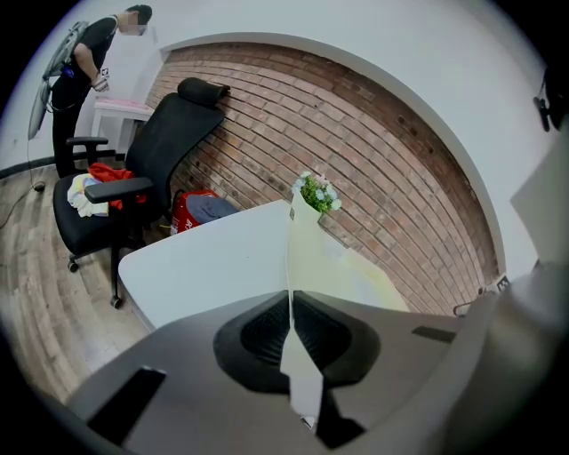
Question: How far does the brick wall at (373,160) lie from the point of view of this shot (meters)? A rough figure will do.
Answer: 0.48 m

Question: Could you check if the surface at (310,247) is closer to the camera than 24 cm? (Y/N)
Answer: N

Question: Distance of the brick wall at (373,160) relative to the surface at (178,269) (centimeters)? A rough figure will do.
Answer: 71 cm

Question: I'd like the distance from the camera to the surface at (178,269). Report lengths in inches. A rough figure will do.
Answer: 6 in

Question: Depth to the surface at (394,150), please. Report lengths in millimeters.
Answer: 443 mm

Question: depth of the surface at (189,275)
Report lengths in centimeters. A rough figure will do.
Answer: 14 cm

